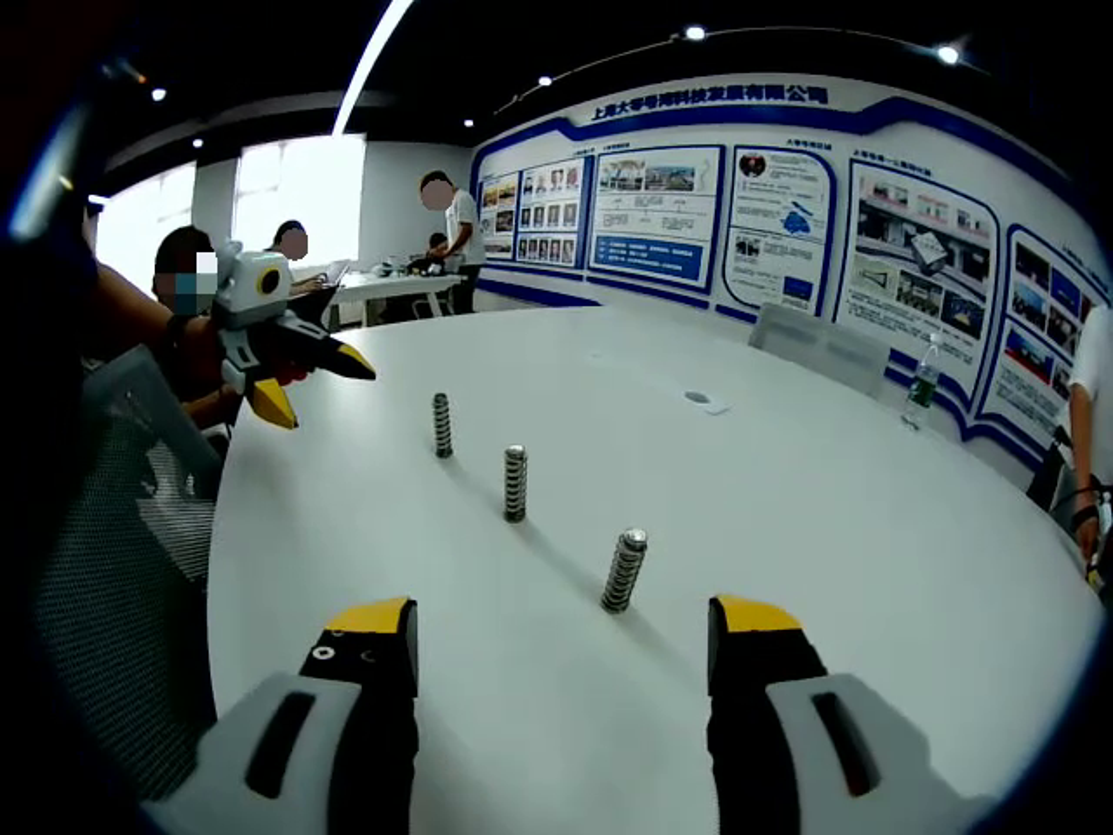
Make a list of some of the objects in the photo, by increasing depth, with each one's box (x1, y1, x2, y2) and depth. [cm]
- metal spring: [600, 529, 647, 614]; 16.9 cm
- metal spring: [504, 445, 527, 522]; 23.5 cm
- metal spring: [433, 393, 452, 459]; 30.0 cm
- grey mesh chair: [750, 304, 889, 398]; 73.2 cm
- white chair: [816, 324, 890, 398]; 73.2 cm
- white chair: [750, 304, 824, 371]; 86.3 cm
- laptop: [323, 259, 353, 289]; 211.1 cm

